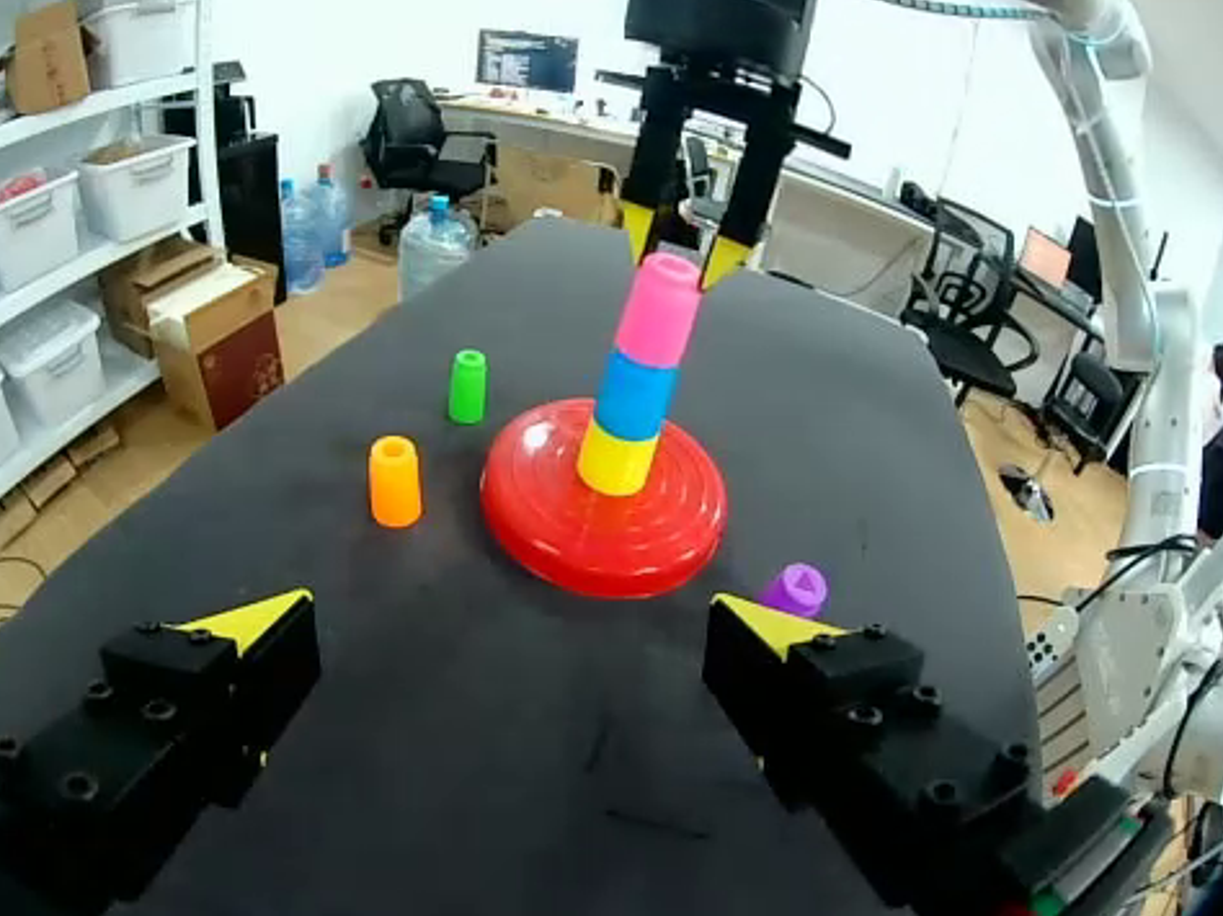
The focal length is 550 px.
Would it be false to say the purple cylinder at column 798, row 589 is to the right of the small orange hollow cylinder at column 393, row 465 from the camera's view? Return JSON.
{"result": "no"}

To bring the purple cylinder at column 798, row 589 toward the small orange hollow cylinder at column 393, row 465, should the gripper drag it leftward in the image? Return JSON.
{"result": "yes"}

